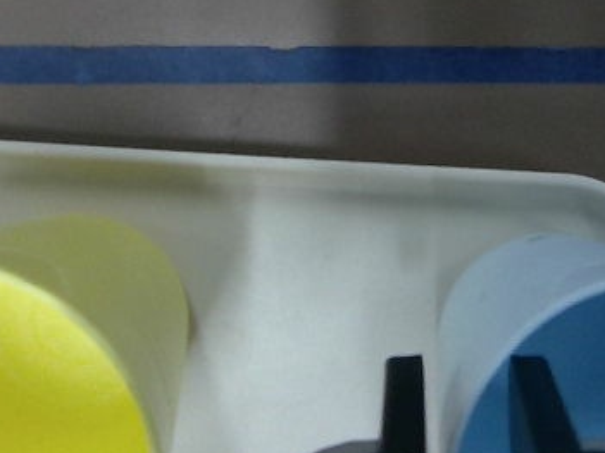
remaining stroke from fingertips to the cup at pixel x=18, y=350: 41 millimeters
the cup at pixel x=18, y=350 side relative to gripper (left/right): left
